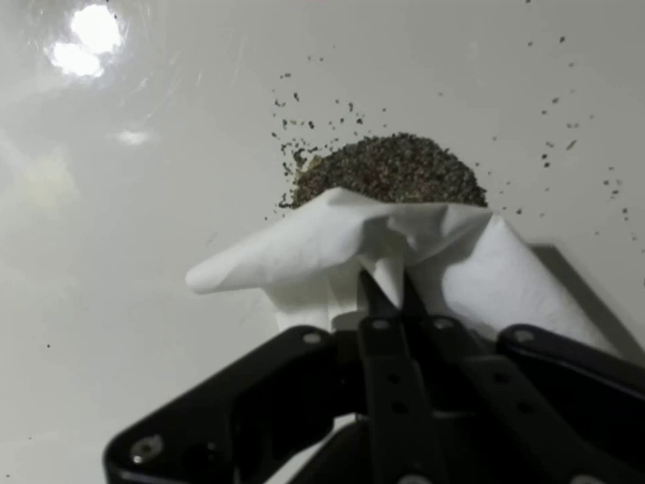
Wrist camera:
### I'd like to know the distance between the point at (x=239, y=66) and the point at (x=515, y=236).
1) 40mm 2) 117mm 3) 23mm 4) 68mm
2

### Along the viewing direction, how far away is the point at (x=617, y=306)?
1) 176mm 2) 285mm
1

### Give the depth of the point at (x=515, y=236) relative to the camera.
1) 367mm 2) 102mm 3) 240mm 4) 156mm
4

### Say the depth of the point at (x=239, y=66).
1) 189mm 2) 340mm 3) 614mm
1

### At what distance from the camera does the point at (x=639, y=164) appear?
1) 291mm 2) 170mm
2

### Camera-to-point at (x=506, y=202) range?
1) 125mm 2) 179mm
2

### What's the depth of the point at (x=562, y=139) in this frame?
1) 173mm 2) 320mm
1

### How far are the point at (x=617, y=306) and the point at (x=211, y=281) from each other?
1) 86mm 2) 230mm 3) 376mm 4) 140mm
4

